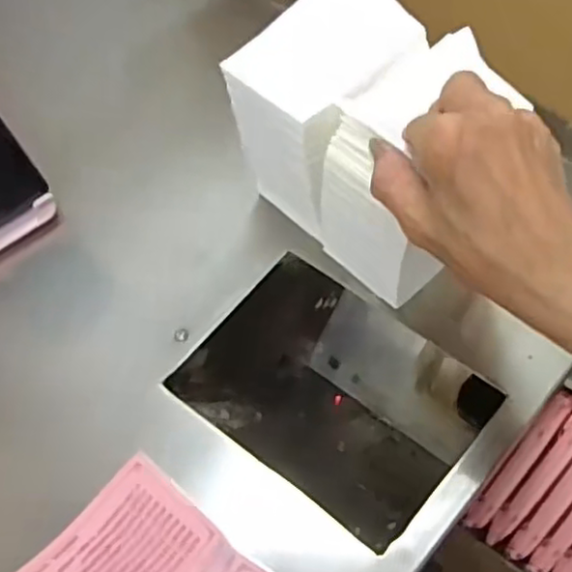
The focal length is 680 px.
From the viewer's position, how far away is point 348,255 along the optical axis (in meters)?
0.444

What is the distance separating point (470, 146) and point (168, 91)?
34.4 cm

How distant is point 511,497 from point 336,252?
8.04 inches

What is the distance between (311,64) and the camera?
402 mm

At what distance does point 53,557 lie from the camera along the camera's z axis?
37.3 cm

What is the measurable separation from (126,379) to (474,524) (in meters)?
0.307

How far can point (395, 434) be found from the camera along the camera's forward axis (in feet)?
1.784

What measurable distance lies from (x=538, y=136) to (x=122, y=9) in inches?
16.91

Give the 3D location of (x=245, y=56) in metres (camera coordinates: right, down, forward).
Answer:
(-0.020, -0.124, 0.410)

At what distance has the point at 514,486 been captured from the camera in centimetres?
43.4

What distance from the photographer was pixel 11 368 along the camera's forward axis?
1.708 feet

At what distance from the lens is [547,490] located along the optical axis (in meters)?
0.422

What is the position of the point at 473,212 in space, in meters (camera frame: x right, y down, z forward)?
(0.083, -0.031, 0.300)

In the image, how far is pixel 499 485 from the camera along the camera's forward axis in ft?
1.433

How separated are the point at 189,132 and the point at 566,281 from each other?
371 mm

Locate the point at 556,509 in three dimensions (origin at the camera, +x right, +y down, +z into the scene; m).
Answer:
(0.180, 0.149, 0.419)

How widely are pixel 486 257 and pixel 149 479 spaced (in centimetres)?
22.5

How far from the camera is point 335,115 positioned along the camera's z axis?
38.9 cm
